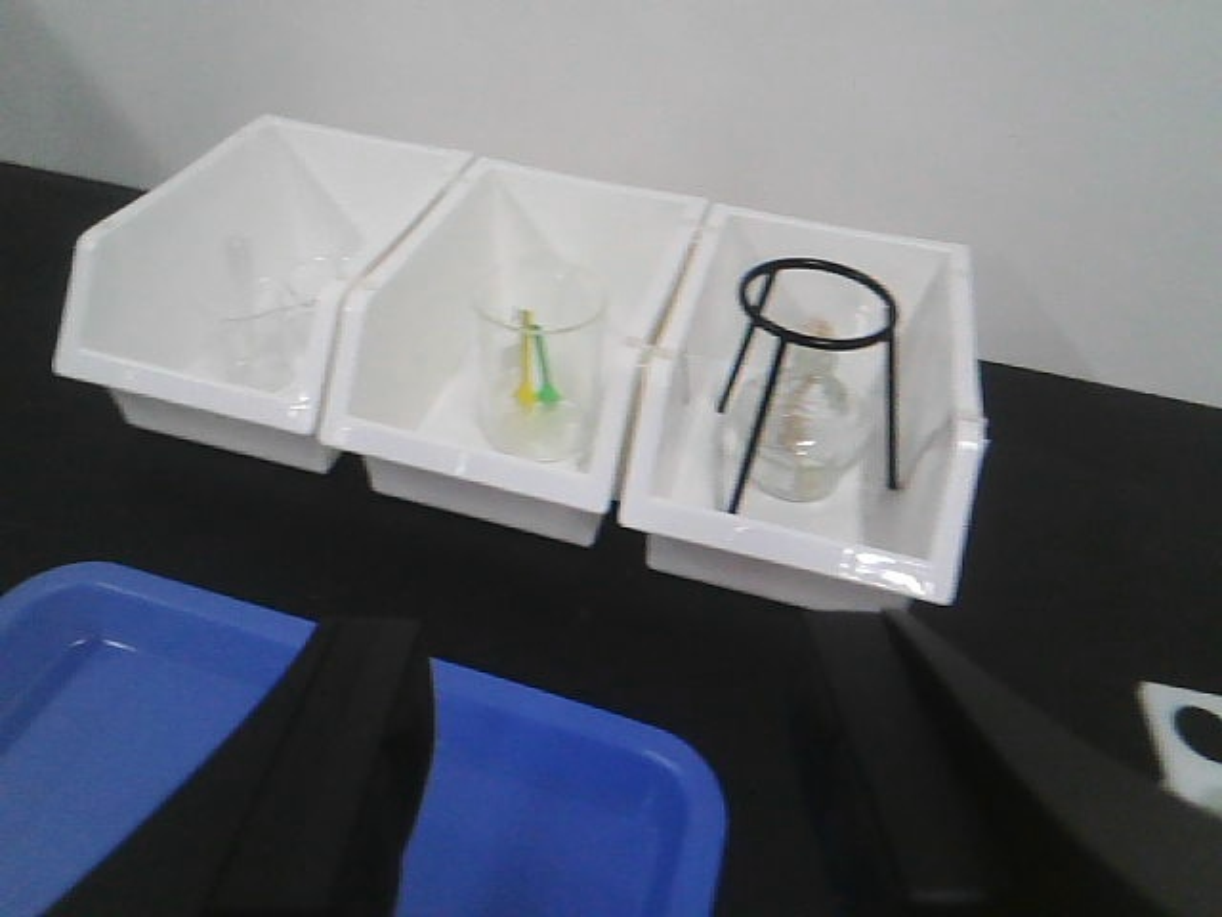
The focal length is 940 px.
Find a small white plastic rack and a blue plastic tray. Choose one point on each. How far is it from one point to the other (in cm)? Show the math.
Small white plastic rack: pixel (325, 316), depth ≈ 49.1 cm
Blue plastic tray: pixel (562, 807), depth ≈ 40.1 cm
Gap in the image plane ≈ 25.4 cm
Depth gap = 49.1 − 40.1 = 9.0 cm
Distance = √(gap in the image plane² + depth gap²) = √(25.4² + 9.0²) = 26.9 cm
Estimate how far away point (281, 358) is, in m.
0.612
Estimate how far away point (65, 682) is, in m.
0.434
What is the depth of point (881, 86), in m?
0.587
